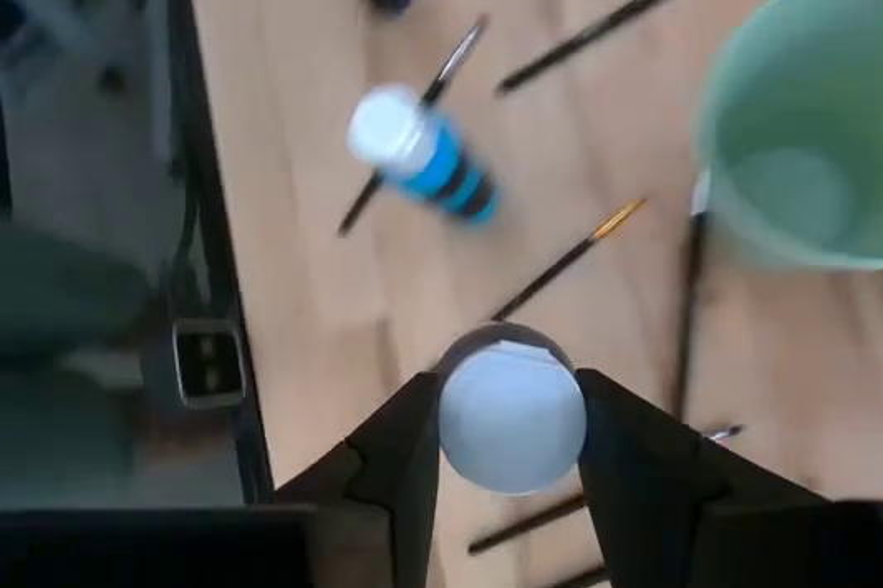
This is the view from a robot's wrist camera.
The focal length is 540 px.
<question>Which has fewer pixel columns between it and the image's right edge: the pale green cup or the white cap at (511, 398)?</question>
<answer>the pale green cup</answer>
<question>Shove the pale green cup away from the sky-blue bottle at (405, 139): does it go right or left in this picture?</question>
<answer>right</answer>
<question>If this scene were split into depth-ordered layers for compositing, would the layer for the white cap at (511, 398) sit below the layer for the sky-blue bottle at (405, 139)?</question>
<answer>no</answer>
